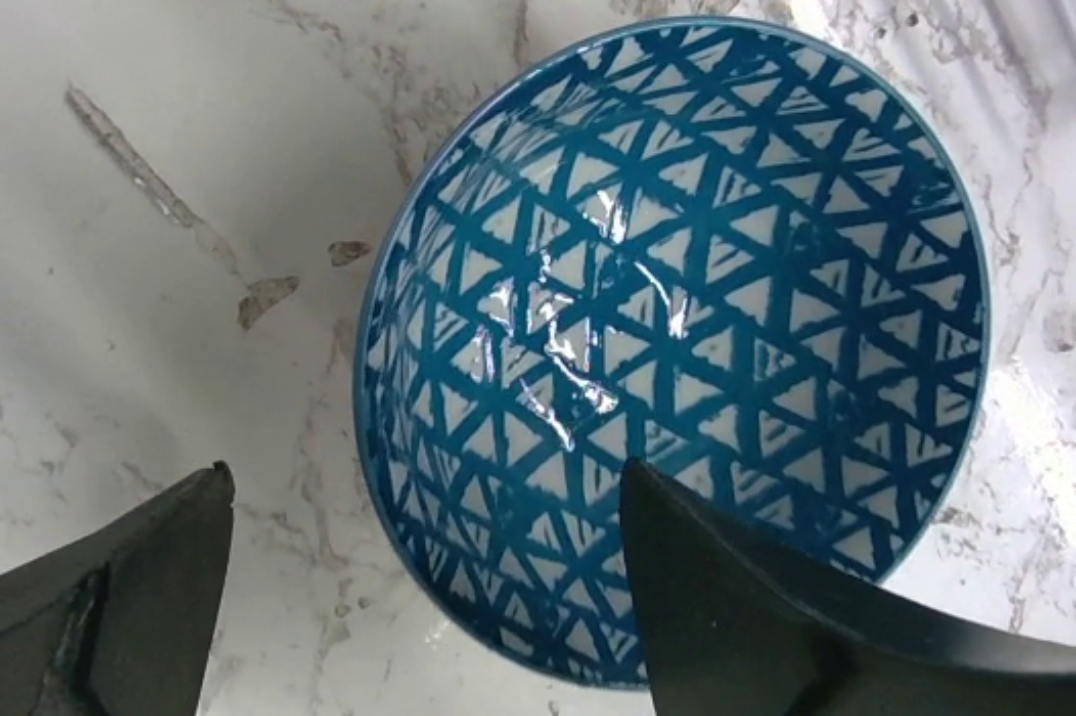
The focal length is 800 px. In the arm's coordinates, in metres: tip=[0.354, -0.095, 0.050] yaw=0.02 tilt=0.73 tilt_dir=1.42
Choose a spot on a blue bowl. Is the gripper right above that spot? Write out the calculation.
Blue bowl: at (692, 248)
Going straight down, the gripper lands at: (424, 483)
Error right in the picture ~ 0.063 m
Error up in the picture ~ 0.043 m
Picture right, in the arm's axes = (cos(yaw), sin(yaw)) = (cos(0.02), sin(0.02)) = (1.000, 0.020)
Picture up, in the arm's axes = (-sin(yaw), cos(yaw)) = (-0.020, 1.000)
Move = error right * picture right + error up * picture up = 0.063 * (1.000, 0.020) + 0.043 * (-0.020, 1.000) = (0.062, 0.044) m
New position = tip + move = (0.354, -0.095) + (0.062, 0.044) = (0.416, -0.051) m
Length of the move = sqrt(0.062**2 + 0.044**2) = 0.076 m
Lined up (within 0.02 m)? 0.076 >= 0.02, so no
